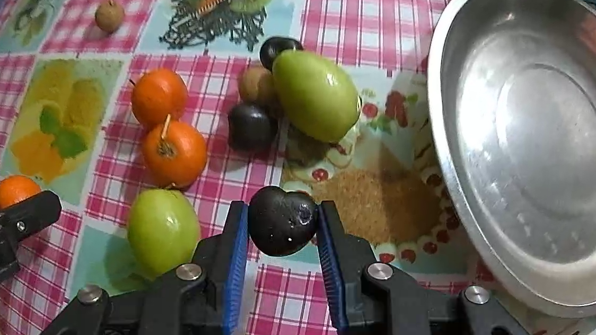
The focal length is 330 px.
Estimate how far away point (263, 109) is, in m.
0.175
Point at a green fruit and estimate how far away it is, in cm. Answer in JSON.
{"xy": [317, 94], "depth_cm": 15.6}
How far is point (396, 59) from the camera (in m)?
0.198
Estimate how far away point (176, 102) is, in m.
0.180
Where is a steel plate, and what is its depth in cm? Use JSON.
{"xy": [546, 123], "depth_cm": 16.8}
